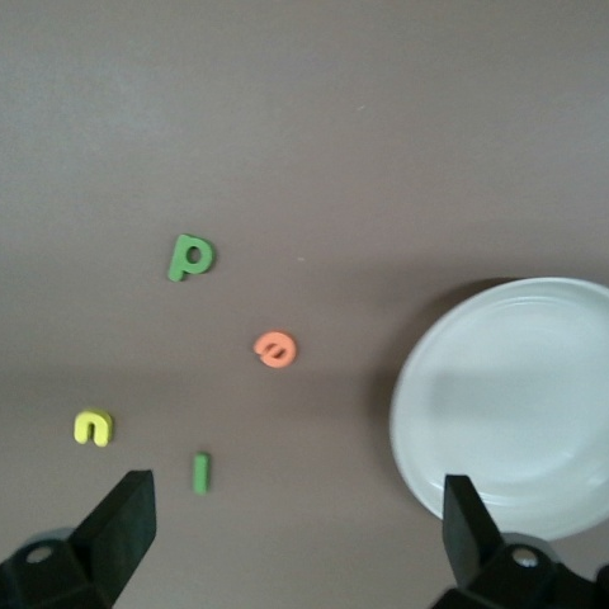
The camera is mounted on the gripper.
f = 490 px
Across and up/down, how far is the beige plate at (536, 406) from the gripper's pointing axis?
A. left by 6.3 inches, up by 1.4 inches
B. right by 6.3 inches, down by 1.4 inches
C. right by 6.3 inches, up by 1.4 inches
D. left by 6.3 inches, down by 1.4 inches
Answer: B
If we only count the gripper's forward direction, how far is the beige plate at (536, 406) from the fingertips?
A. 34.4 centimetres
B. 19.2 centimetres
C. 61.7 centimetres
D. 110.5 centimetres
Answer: B
